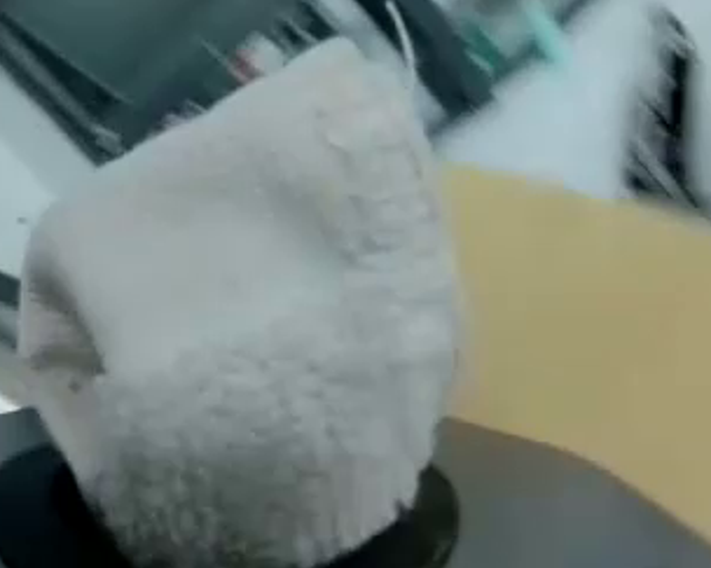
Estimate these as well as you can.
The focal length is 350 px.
Pixel (125, 47) and the fluffy cloth located at (249, 300): which is further from the camera?
=> pixel (125, 47)
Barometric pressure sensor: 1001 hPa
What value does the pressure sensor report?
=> The pressure sensor reports 1001 hPa.
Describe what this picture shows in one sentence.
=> A blurry close-up shows a pale, fluffy cloth-like item in front of the camera, with a yellowish-tan surface to the right and a cluttered, out-of-focus background.
How much deeper does pixel (513, 97) sit in the image than pixel (242, 15), in mm?
=> ~238 millimetres
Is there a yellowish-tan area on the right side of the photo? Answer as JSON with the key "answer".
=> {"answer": "yes"}
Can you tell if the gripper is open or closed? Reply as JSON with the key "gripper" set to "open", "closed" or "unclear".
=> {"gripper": "unclear"}
